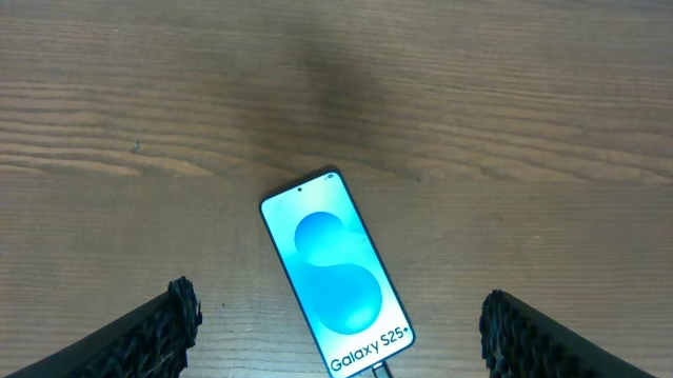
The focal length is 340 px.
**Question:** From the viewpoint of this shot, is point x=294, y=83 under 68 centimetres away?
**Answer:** yes

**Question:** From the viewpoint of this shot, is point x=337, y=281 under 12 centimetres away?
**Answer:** no

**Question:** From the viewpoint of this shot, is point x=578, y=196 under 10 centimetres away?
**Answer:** no

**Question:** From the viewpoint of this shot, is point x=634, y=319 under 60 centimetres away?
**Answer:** yes

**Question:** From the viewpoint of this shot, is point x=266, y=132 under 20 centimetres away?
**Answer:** no

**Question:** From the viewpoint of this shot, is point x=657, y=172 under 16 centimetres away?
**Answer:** no

